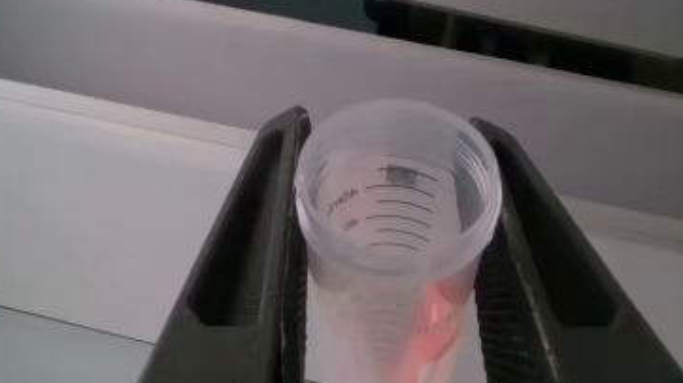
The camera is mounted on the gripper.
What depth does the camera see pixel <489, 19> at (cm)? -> 142.2 cm
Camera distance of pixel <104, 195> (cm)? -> 93.1 cm
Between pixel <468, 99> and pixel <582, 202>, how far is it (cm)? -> 27.7 cm
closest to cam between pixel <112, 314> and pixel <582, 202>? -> Pixel <582, 202>
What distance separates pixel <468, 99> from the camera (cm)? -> 103.0 cm
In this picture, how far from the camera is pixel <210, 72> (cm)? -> 107.5 cm
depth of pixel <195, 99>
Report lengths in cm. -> 110.6 cm
